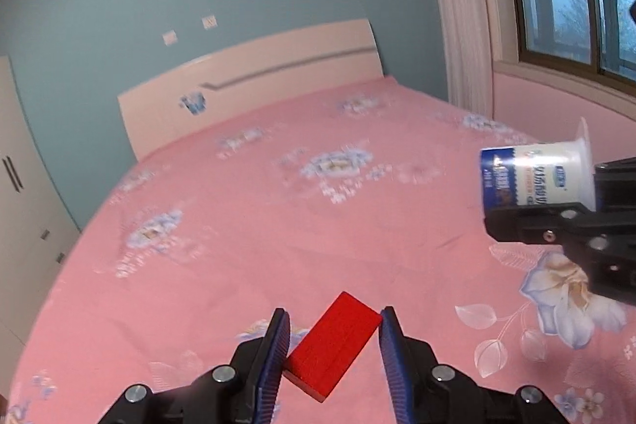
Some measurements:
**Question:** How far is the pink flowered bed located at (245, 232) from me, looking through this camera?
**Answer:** Approximately 26.9 inches.

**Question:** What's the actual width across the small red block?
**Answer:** Close to 0.8 inches.

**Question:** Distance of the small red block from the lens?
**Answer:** The small red block sits about 4.1 inches away.

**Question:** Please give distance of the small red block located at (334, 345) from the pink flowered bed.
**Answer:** My estimate is 24.4 inches.

